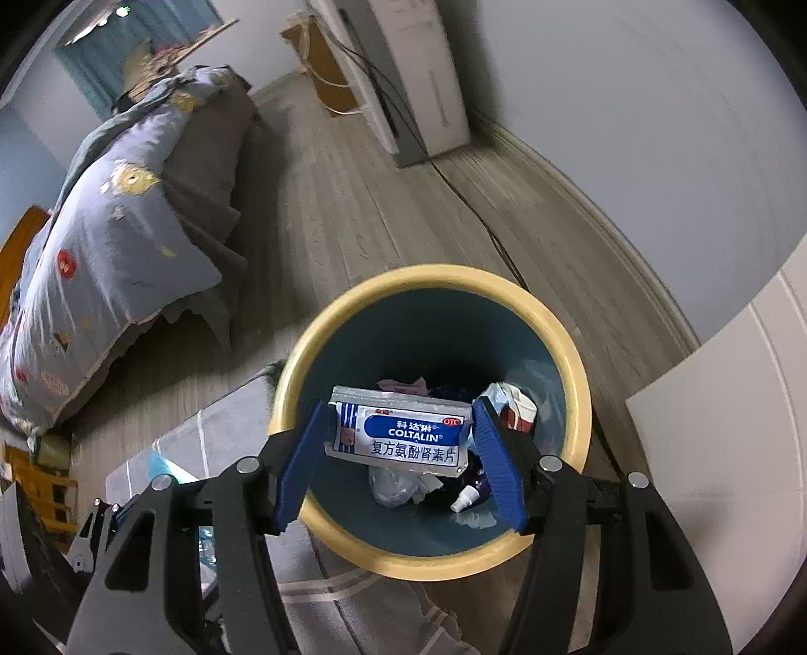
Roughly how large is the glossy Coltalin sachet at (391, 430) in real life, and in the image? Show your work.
True span ≈ 5.1 cm
Opposite edges: (336, 422), (467, 441)
Span in the image = √((467 - 336)² + (441 - 422)²) = 132 px
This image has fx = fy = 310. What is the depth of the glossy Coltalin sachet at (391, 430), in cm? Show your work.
Depth = focal length · true span / span in the image = 310 · 5.1 / 132 = 12.0 cm
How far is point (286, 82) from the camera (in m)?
1.989
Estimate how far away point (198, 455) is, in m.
0.304
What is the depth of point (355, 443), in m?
0.113
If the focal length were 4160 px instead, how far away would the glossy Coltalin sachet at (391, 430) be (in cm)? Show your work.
Depth = focal length · true span / span in the image = 4160 · 5.1 / 132 = 160.7 cm
